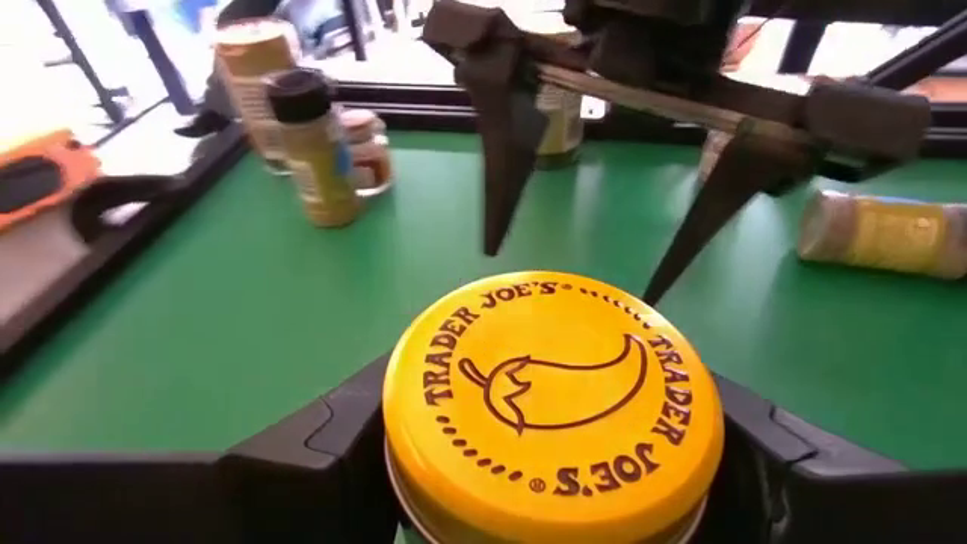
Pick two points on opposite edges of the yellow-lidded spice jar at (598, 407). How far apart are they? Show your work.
Real size ≈ 4.8 cm
Endpoints: (383, 407), (719, 407)
Apparent size = 719 - 383 = 336 px
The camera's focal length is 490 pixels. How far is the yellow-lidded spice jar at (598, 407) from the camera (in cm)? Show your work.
Distance from the camera = focal length · real size / apparent size = 490 · 4.8 / 336 = 7.0 cm
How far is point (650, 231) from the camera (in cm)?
34.8
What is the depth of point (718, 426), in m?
0.07
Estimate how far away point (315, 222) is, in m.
0.37
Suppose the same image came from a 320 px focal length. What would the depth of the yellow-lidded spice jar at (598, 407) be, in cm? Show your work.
Distance from the camera = focal length · real size / apparent size = 320 · 4.8 / 336 = 4.6 cm
